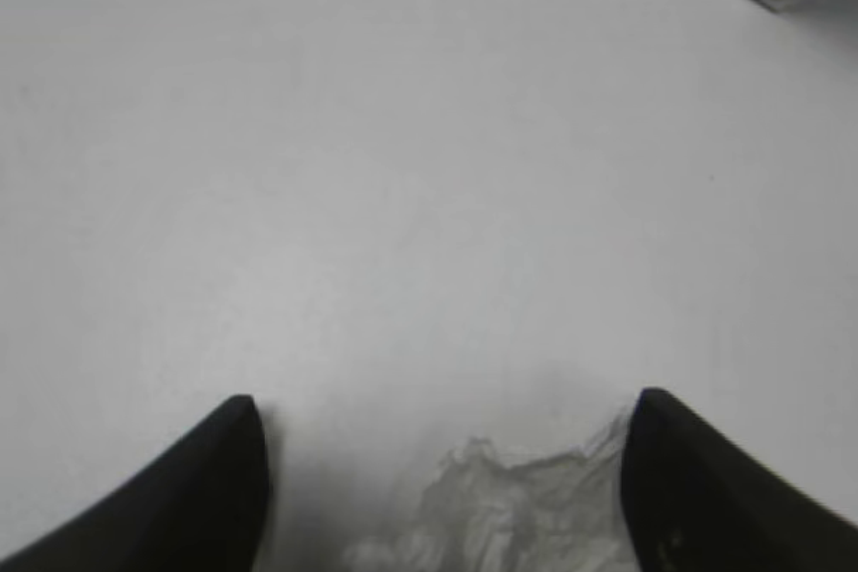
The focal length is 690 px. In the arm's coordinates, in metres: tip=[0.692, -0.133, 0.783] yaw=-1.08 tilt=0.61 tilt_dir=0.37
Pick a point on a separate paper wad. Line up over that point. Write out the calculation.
Separate paper wad: at (510, 555)
Where the gripper would land: (449, 455)
Gap right in the picture ≈ 0.009 m
Gap up in the picture ≈ -0.016 m
Picture right, in the arm's axes = (cos(yaw), sin(yaw)) = (cos(-1.08), sin(-1.08)) = (0.471, -0.882)
Picture up, in the arm's axes = (-sin(yaw), cos(yaw)) = (0.882, 0.471)
Move = gap right * picture right + gap up * picture up = 0.009 * (0.471, -0.882) + (-0.016) * (0.882, 0.471) = (-0.010, -0.015) m
New position = tip + move = (0.692, -0.133) + (-0.010, -0.015) = (0.682, -0.148) m
Length of the move = sqrt((-0.010)^2 + (-0.015)^2) = 0.018 m
Lined up before the move (within 0.02 m)? 0.018 < 0.02, so yes
